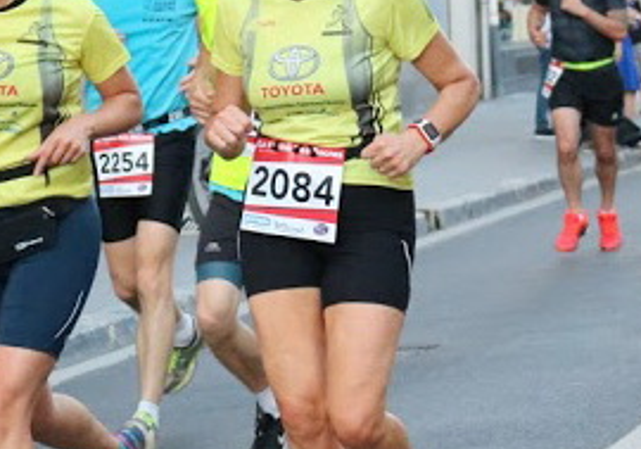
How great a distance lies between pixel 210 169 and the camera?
9.14 metres

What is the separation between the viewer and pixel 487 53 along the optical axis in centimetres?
3268

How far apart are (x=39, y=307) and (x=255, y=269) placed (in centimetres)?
56

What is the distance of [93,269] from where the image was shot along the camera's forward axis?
6.86 meters

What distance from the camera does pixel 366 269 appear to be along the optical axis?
6.28 meters

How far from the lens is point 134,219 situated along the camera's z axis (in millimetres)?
9170

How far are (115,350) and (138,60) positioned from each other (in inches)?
133

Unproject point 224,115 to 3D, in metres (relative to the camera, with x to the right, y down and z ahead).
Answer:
(-0.21, -0.24, 6.31)

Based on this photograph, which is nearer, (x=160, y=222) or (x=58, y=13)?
(x=58, y=13)

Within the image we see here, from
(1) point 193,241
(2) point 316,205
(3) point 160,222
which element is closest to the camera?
(2) point 316,205

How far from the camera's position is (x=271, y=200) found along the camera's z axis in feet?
20.6

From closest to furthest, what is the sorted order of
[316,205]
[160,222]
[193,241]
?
[316,205], [160,222], [193,241]

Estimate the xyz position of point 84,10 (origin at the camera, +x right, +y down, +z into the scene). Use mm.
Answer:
(-566, -512, 6794)

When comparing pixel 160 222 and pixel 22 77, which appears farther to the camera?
pixel 160 222

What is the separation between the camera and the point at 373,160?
618 centimetres

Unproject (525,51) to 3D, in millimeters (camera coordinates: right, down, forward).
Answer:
(2478, -2091, 34346)

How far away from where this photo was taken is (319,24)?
628 centimetres

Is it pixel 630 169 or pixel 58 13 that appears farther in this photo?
pixel 630 169

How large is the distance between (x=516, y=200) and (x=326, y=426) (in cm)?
1386

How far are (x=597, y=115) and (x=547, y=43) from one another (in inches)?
136

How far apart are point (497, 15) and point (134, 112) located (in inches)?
1046

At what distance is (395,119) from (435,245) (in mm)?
10525

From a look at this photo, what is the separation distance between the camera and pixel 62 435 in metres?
7.05
